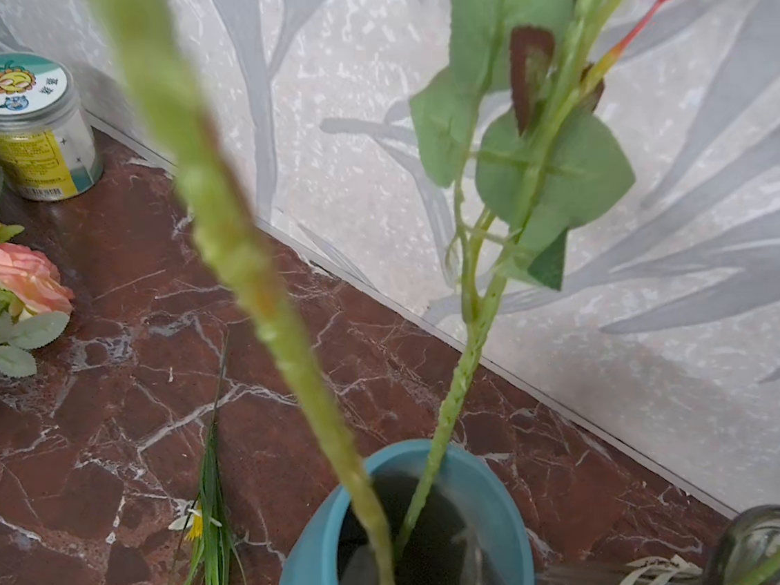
### 3.6 inches forward along the gripper axis — would that still leave it short of the blue vase located at x=466, y=486? Answer in JSON.
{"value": false}

### Checking alignment with the blue vase located at x=466, y=486: does the arm go left or right? Answer in JSON.
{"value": "right"}

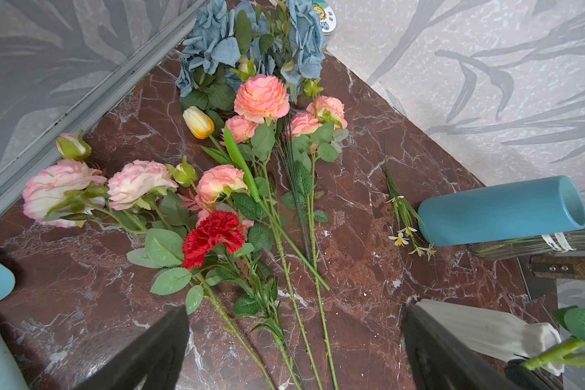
### 8 inches forward along the gripper axis — would that still leave it short of the green stem located at x=210, y=294? Answer in JSON.
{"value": false}

### Checking alignment with the green stem located at x=210, y=294: does the arm go left or right? Answer in JSON.
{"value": "left"}

